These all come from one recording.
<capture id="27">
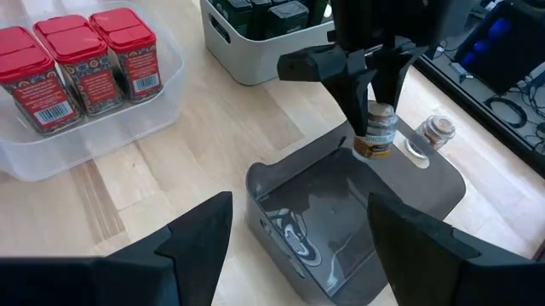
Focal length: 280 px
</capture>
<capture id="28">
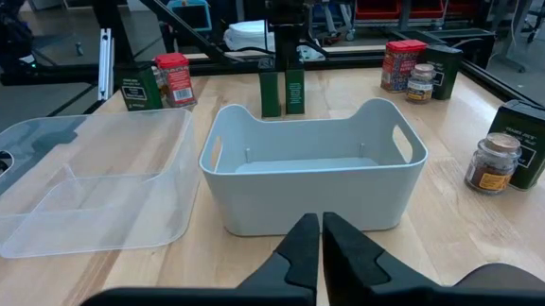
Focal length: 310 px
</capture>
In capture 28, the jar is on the right.
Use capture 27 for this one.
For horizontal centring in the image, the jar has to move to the right.
